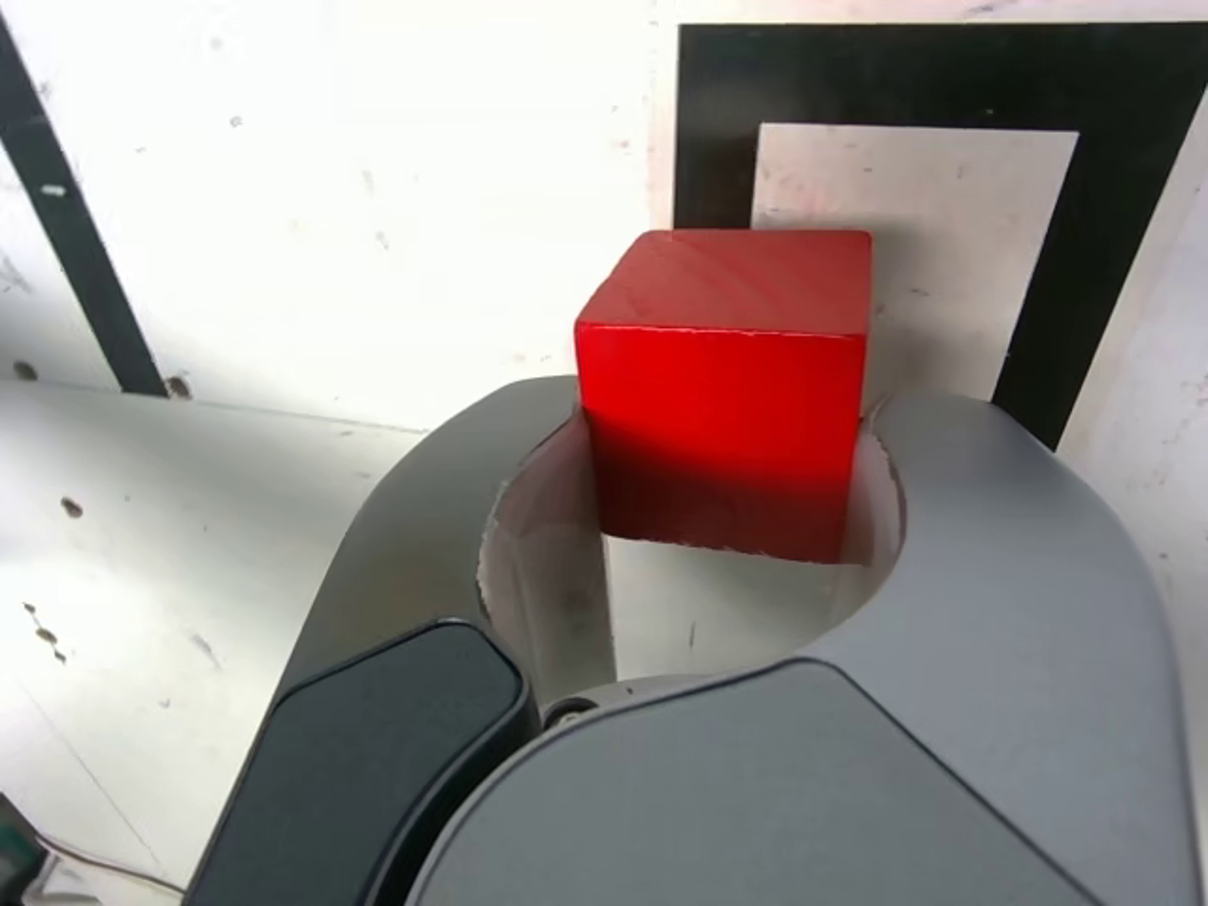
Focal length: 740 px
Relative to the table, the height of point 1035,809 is 13.7 cm.
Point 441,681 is 13.2 cm above the table.
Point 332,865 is 14.9 cm above the table.
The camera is 17.0 cm above the table.
